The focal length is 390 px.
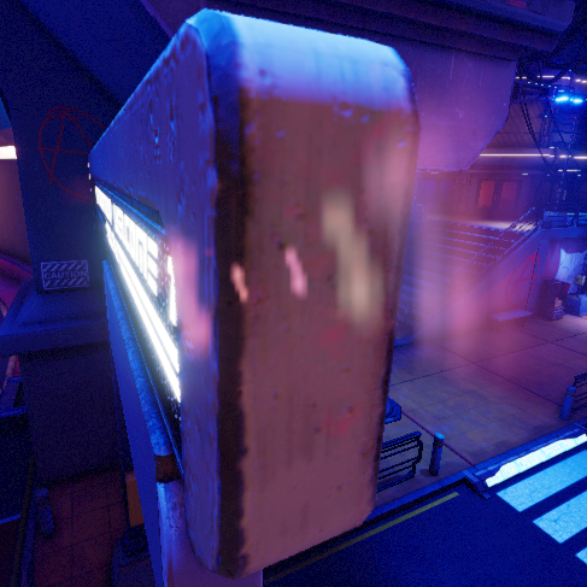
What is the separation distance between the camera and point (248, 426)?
0.49m

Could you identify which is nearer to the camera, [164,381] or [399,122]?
[399,122]

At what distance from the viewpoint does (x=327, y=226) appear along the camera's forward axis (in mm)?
459

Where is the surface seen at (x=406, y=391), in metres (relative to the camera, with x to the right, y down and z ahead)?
(3.78, 3.30, 13.63)

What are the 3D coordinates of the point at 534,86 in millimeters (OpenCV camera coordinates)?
(4258, -3708, 7099)

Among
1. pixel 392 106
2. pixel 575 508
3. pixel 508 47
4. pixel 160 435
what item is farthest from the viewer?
pixel 575 508

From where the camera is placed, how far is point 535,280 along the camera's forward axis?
20.5 meters

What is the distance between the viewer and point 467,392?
45.2 feet

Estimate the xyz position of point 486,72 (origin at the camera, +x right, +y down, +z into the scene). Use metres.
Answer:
(2.66, -3.09, 5.49)

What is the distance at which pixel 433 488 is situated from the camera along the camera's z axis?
954 centimetres

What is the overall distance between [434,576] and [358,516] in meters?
8.99

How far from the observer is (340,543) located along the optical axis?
821 cm

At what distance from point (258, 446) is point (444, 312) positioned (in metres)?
18.6

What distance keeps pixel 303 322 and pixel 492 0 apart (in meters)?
5.01

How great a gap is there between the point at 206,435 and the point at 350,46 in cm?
54

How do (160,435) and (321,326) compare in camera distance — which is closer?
(321,326)

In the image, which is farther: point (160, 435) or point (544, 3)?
point (544, 3)

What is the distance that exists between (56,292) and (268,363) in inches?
360

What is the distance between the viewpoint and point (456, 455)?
10.7m

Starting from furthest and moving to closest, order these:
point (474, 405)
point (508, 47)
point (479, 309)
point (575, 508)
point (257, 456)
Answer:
point (479, 309)
point (474, 405)
point (575, 508)
point (508, 47)
point (257, 456)

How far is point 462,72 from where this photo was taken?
528 centimetres

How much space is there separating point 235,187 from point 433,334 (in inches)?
732

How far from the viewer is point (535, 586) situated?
25.4 feet
